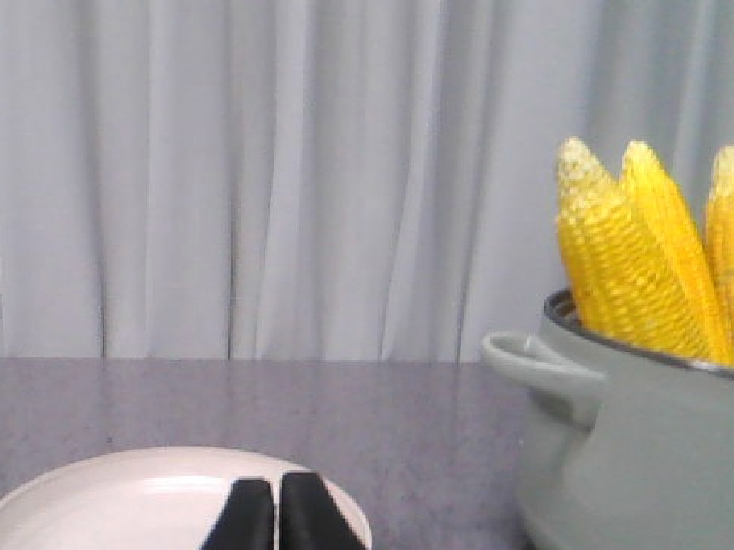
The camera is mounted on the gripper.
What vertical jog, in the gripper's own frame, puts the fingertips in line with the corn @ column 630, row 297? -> 0.040 metres down
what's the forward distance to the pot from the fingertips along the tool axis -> 0.163 metres
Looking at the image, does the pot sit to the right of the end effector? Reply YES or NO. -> YES
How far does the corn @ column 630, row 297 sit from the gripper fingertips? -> 0.284 metres
